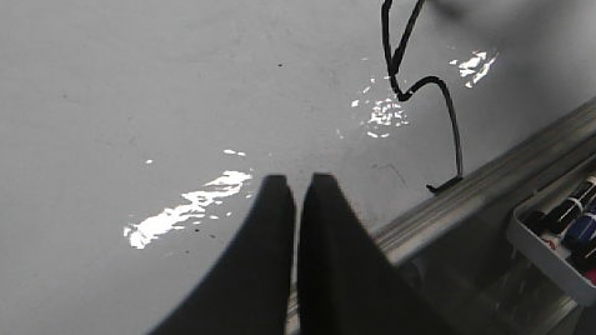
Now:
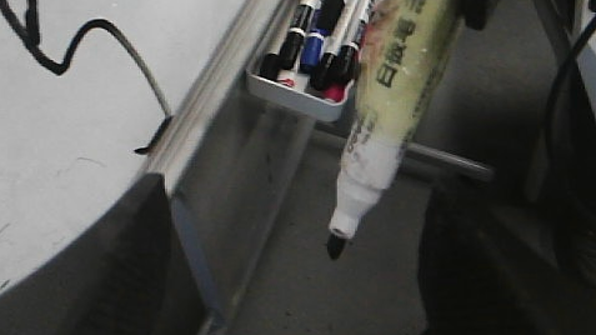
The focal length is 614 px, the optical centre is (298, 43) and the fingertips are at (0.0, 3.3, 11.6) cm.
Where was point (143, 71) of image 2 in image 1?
[453, 131]
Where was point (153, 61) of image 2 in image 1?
[463, 128]
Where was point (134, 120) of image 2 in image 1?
[435, 162]
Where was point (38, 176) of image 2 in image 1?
[361, 159]
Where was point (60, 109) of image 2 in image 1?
[392, 124]
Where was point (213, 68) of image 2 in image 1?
[507, 160]
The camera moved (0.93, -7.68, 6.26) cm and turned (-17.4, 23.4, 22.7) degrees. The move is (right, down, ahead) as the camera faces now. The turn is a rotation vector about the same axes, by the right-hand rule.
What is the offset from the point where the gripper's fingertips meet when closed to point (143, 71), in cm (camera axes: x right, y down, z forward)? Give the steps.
Match in image 1: (453, 131)
Lens distortion: small
Without the rotation = (453, 131) rotated by (17.4, -23.4, -22.7) degrees = (187, -71)
Shift in y = -71 - 71 = -142 px
Pixels from centre = -71 - 43 = -114 px
Depth = (focal length * move down - pixels from centre * move ahead) / shift = (614 * (-7.68) - (-114) * 6.26) / (-142) = (-4715.52 - (-713.64)) / (-142) = -4001.88 / (-142) = 28.2 cm
Right of the camera = (x - centre x) * depth / focal length = (143 - 298) * 28.2 / 614 = -7.1 cm
Down from the camera = (y - centre y) * depth / focal length = (71 - 43) * 28.2 / 614 = 1.3 cm
From the fingertips = (right, down, depth) - fingertips = (-7.1, 1.3, 28.2) - (0.0, 3.3, 11.6) = (-7.1, -2.0, 16.6) cm
Between the fingers? no
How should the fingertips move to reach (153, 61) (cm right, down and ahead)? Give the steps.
Match in image 1: (463, 128)
Lens distortion: small
Without the rotation = (463, 128) rotated by (17.4, -23.4, -22.7) degrees = (195, -77)
Shift in y = -77 - 61 = -138 px
Pixels from centre = -77 - 43 = -120 px
Depth = (focal length * move down - pixels from centre * move ahead) / shift = (614 * (-7.68) - (-120) * 6.26) / (-138) = (-4715.52 - (-751.2)) / (-138) = -3964.32 / (-138) = 28.7 cm
Right of the camera = (x - centre x) * depth / focal length = (153 - 298) * 28.7 / 614 = -6.8 cm
Down from the camera = (y - centre y) * depth / focal length = (61 - 43) * 28.7 / 614 = 0.8 cm
From the fingertips = (right, down, depth) - fingertips = (-6.8, 0.8, 28.7) - (0.0, 3.3, 11.6) = (-6.8, -2.5, 17.1) cm
Between the fingers? no
